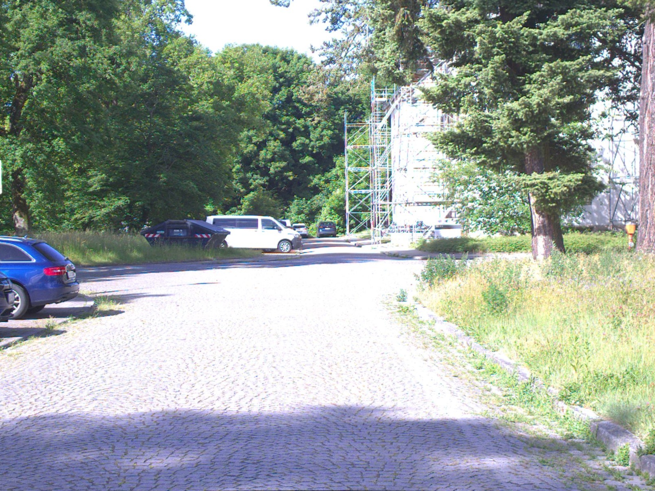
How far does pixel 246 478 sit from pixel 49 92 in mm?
69969

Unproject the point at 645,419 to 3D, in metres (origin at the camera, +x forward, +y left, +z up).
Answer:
(9.82, -2.22, -1.20)

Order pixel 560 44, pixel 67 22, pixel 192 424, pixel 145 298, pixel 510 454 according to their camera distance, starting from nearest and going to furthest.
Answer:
1. pixel 510 454
2. pixel 192 424
3. pixel 145 298
4. pixel 560 44
5. pixel 67 22

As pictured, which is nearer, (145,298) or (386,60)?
(145,298)

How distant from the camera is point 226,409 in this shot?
37.1 feet

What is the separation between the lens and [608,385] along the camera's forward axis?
11208 mm

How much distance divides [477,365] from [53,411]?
5.83 m

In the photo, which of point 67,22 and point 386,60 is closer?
point 386,60

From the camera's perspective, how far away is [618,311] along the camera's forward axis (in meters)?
17.7

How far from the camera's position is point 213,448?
9.43m

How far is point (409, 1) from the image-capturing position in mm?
31851

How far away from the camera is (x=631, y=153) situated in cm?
6688

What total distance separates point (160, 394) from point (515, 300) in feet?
23.9

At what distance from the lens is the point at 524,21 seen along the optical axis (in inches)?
1187

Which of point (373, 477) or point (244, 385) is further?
point (244, 385)

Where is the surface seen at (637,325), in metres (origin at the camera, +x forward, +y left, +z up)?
(15.31, -3.37, -0.87)

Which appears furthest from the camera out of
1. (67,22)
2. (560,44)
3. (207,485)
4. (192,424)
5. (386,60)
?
(67,22)

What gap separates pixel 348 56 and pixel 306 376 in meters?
23.7

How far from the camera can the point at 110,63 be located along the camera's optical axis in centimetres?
7355

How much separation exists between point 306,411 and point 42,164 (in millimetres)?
68127

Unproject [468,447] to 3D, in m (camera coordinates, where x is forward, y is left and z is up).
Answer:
(9.62, -0.97, -1.37)

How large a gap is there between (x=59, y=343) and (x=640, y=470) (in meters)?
11.5

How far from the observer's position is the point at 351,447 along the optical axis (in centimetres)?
948
